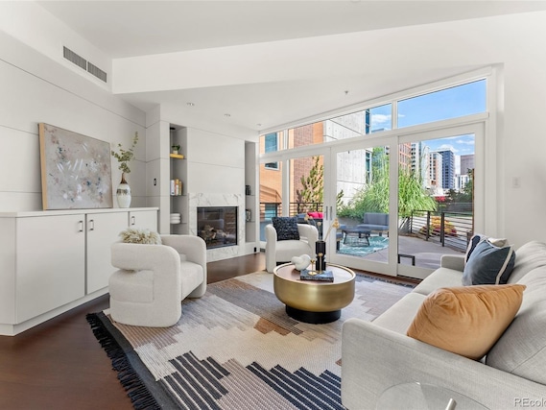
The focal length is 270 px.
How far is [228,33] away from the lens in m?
3.22

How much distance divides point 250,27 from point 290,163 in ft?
9.13

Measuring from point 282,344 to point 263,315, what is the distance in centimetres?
54

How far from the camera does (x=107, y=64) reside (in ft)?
12.2

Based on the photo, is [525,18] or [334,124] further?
[334,124]

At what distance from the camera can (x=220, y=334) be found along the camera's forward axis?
7.31ft

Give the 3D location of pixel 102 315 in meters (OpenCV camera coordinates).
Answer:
(-1.67, 1.08, 2.62)

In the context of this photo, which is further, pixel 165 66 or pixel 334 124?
pixel 334 124

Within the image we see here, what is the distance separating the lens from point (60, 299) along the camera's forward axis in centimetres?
260

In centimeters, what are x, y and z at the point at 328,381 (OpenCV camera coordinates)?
(34, 109, 168)

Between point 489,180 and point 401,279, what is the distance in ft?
5.40

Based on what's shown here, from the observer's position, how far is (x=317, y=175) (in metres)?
5.08

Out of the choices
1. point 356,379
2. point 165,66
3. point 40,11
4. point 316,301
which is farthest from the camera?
point 165,66

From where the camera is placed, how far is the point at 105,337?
7.22 feet

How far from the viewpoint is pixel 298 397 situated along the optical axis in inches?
60.5

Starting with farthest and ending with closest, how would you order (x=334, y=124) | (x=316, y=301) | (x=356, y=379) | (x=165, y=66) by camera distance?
(x=334, y=124) > (x=165, y=66) > (x=316, y=301) > (x=356, y=379)

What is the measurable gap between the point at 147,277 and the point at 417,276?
3.45m

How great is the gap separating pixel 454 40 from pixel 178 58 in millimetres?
3350

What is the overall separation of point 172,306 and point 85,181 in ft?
7.04

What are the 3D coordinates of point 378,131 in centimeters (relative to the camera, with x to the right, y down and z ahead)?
(160, -113, 416)

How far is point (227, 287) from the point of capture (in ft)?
11.2

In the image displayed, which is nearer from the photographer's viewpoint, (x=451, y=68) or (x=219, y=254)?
(x=451, y=68)

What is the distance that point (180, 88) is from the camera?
12.1ft
